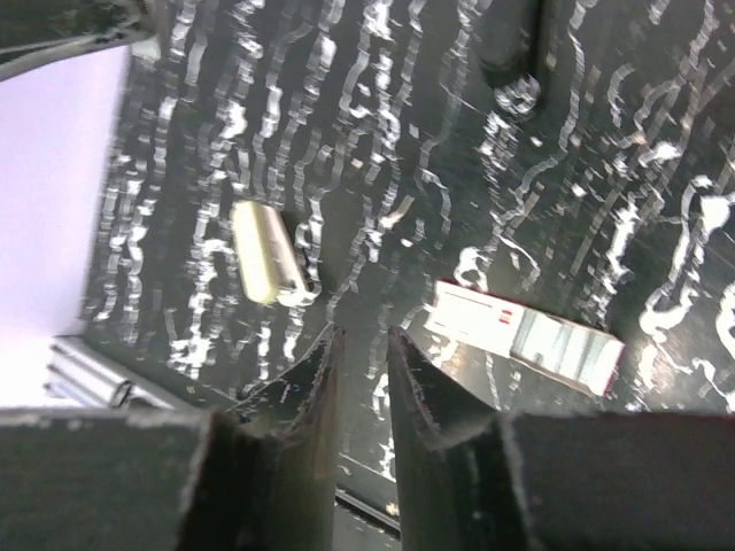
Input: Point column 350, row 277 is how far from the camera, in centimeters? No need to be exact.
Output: Depth: 41 cm.
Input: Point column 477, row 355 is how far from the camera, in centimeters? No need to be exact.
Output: Depth: 35 cm.
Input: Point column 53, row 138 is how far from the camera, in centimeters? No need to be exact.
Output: Depth: 59 cm.
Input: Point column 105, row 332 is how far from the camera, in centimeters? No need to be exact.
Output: Depth: 60 cm.
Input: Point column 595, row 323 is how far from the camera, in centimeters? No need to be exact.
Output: Depth: 31 cm.
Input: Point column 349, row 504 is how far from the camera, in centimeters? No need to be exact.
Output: Depth: 40 cm.
